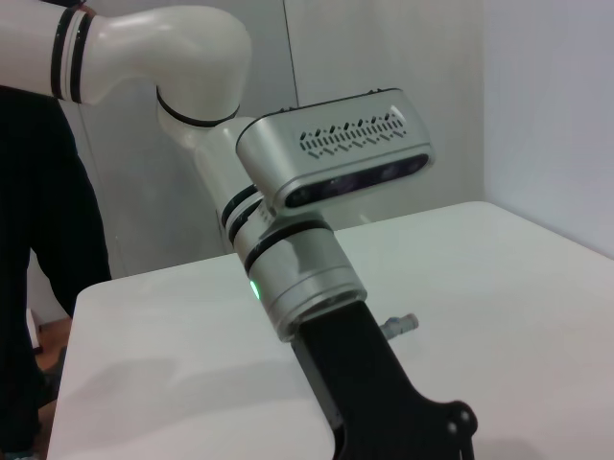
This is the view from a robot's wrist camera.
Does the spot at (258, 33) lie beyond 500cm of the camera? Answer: nope
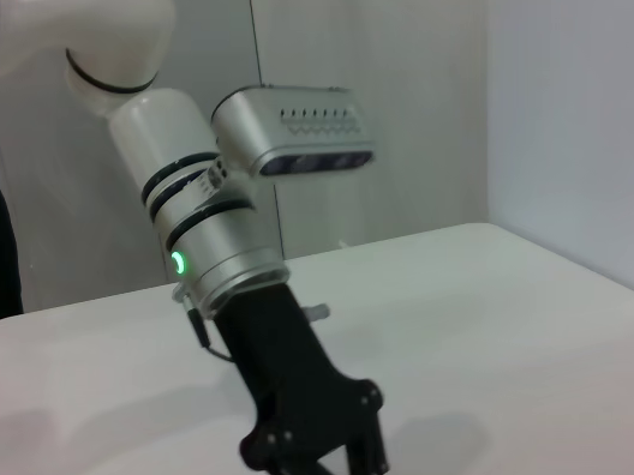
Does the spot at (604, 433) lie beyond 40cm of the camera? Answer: yep
